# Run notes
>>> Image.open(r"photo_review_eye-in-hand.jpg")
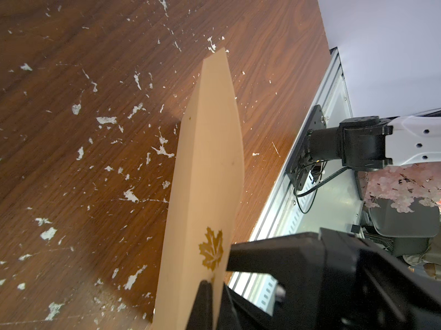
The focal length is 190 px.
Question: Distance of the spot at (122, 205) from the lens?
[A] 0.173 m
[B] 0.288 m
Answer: [A]

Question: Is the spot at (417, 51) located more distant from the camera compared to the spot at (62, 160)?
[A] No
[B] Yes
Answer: [B]

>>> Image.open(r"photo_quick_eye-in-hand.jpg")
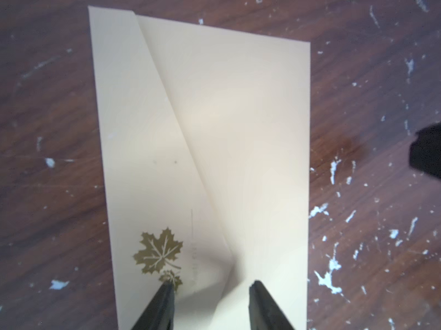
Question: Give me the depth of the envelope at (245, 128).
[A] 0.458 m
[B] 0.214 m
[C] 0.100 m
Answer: [C]

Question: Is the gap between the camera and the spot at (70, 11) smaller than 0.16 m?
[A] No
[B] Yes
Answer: [B]

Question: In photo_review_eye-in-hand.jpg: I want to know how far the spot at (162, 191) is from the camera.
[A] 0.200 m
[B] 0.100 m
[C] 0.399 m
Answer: [A]

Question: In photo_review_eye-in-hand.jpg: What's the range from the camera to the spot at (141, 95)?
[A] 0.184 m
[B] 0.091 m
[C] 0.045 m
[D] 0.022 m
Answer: [A]

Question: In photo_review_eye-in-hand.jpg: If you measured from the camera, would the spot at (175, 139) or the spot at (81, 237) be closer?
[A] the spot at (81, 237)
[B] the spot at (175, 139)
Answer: [A]

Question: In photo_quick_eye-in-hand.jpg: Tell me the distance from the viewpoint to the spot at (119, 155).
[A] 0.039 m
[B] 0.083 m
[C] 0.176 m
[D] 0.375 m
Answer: [B]

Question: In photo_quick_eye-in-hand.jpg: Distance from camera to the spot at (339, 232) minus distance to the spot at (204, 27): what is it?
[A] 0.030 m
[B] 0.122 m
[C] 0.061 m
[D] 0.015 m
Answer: [A]

